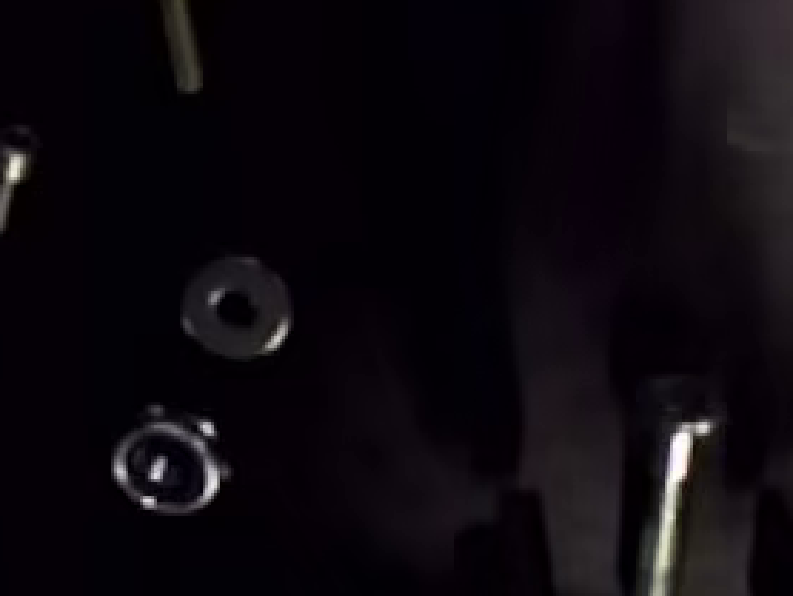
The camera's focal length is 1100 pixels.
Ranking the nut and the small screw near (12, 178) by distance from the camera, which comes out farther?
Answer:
the nut
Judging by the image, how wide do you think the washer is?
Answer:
about 18mm
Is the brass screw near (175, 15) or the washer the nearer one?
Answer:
the brass screw
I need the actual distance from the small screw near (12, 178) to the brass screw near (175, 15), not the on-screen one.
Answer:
about 36mm
